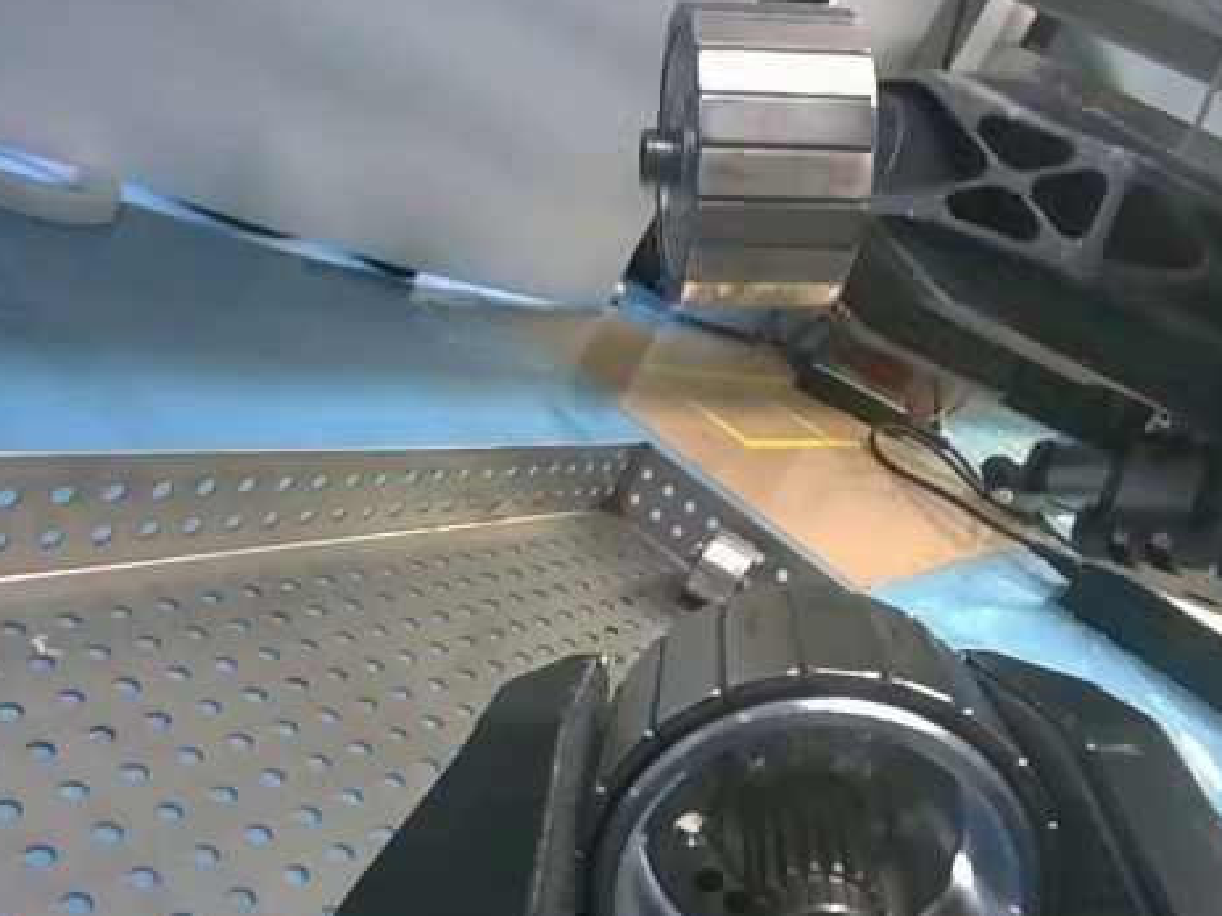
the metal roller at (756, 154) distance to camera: 11 centimeters
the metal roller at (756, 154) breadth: 3 centimeters
